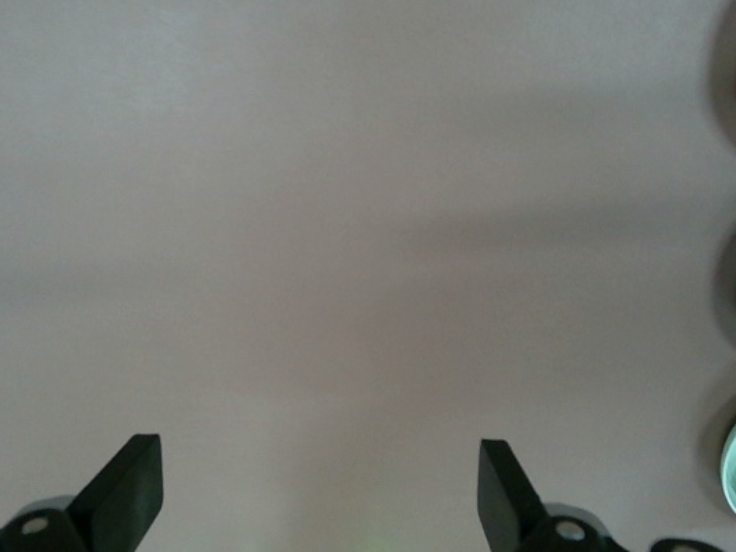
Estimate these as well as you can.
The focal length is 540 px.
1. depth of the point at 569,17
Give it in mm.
about 430 millimetres
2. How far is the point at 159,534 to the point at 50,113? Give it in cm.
about 45.0 centimetres
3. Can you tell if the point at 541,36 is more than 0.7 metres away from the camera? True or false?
false
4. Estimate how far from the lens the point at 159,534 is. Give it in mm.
about 591 millimetres
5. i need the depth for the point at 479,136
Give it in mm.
about 458 millimetres
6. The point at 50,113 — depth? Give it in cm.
about 44.1 centimetres
